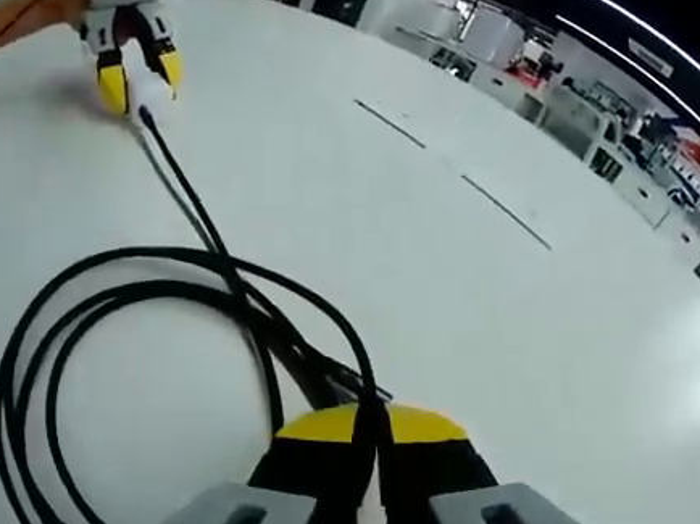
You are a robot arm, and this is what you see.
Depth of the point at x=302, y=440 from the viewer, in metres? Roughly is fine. 0.08m
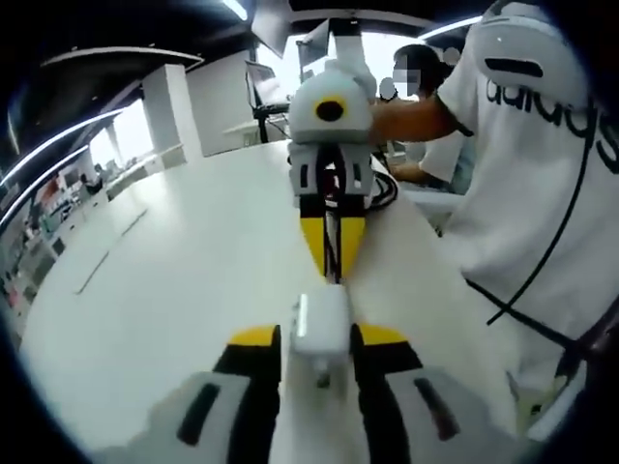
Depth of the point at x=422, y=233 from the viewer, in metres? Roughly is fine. 0.21m
